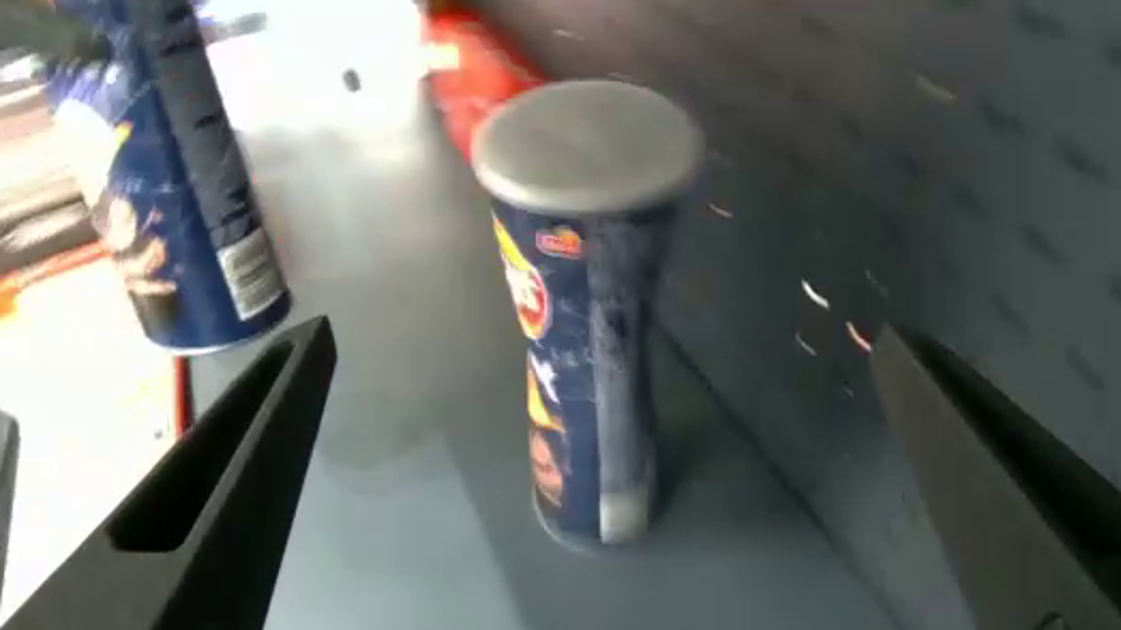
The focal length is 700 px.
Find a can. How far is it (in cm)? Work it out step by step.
Pixel: (148, 142)
Opposite edges: (79, 183), (231, 132)
Apparent span = √((231 - 79)² + (183 - 132)²) = 160 px
True span ≈ 5.7 cm
Depth = focal length · true span / apparent span = 700 · 5.7 / 160 = 24.9 cm
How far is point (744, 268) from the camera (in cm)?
33.2
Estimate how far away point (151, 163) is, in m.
0.251
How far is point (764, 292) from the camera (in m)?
0.324
